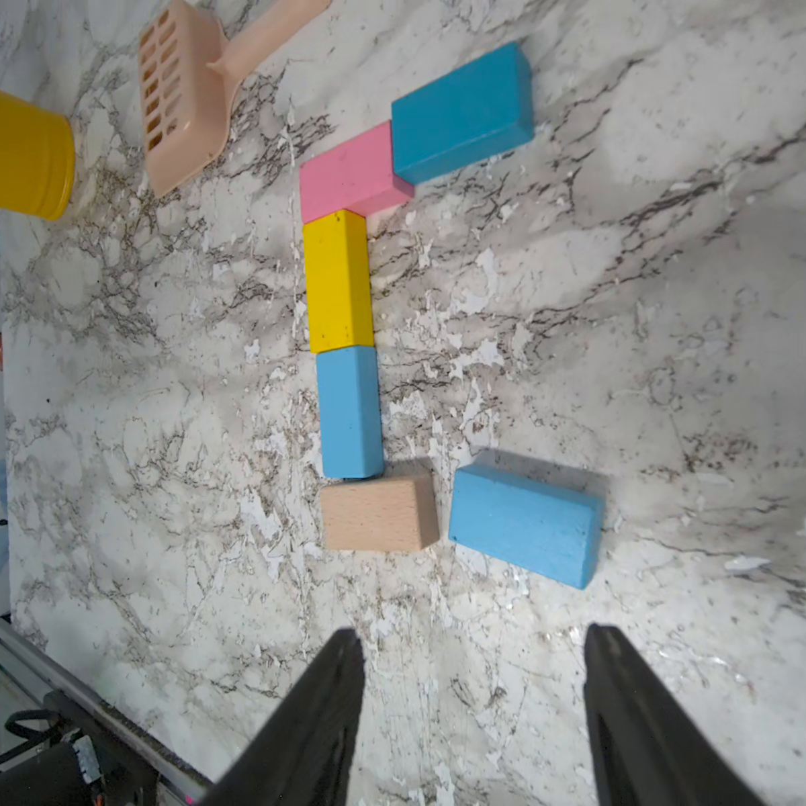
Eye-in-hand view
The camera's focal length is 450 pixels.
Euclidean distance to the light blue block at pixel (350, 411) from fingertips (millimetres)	137
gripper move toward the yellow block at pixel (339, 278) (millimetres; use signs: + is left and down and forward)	(+60, -40, +153)
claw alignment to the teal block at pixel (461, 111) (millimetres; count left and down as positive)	(+3, -103)
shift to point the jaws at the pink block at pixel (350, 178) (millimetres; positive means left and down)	(+54, -80)
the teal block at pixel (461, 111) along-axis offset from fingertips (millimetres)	144
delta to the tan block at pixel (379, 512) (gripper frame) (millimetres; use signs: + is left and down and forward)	(+39, +46, +99)
